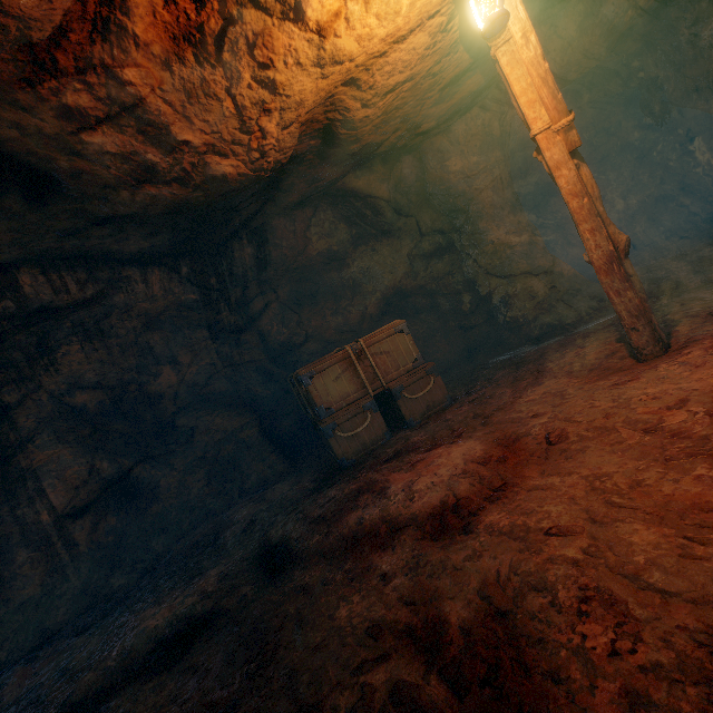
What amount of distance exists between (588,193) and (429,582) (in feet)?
14.3

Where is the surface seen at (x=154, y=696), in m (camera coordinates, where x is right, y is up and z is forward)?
(-1.51, -2.54, 2.66)

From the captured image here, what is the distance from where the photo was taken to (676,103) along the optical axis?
9.05m

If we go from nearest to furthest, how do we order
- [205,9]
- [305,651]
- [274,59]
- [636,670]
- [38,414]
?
[636,670] < [305,651] < [205,9] < [274,59] < [38,414]

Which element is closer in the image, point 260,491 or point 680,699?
point 680,699

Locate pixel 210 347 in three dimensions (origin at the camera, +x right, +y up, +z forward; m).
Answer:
(-3.65, 0.24, 8.89)

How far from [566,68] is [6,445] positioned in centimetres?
1223

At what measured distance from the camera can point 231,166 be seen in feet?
15.3

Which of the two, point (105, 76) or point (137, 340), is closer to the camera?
point (105, 76)

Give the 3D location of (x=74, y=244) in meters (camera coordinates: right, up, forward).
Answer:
(-4.54, 1.80, 5.73)

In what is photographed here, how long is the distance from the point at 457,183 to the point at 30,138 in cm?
728

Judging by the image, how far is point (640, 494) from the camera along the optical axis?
222cm

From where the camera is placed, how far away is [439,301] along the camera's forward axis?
32.4 ft

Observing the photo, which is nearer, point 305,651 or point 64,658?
point 305,651

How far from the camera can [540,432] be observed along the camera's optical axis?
3666 millimetres

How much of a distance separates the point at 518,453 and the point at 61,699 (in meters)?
4.75

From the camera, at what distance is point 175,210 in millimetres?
5215

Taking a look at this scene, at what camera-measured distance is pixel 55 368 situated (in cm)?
658

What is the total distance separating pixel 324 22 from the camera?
345cm

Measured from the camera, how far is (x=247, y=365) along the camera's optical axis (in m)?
9.47

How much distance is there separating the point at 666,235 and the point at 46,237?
17.8m

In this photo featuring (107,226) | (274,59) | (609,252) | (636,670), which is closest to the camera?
(636,670)

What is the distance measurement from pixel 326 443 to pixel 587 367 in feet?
14.6
